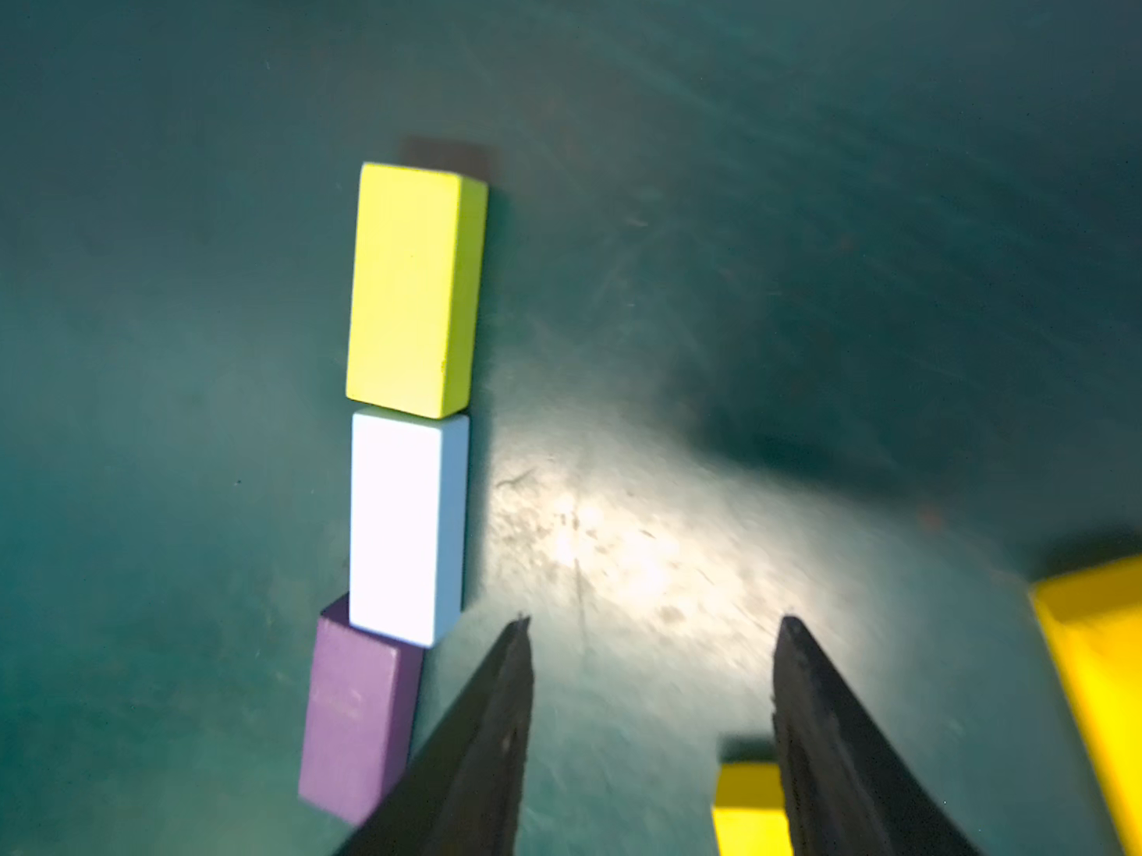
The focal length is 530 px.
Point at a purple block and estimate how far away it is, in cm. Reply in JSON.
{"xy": [368, 669], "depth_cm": 15.2}
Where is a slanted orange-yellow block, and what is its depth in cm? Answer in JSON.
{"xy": [420, 224], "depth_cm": 13.2}
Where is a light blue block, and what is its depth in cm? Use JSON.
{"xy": [409, 454], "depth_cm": 14.1}
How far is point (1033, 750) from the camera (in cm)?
12.6
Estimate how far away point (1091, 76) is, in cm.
10.9
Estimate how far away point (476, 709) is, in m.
0.074
